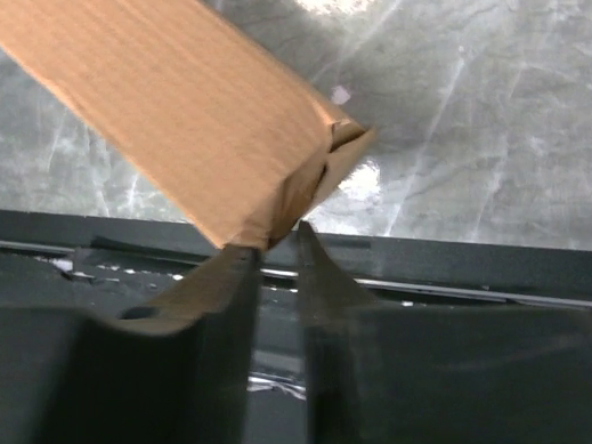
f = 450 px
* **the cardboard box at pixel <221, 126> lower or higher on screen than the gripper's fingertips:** higher
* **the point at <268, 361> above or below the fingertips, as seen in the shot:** below
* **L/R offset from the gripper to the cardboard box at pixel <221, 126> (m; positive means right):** -0.02
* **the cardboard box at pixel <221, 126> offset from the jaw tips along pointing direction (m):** 0.03
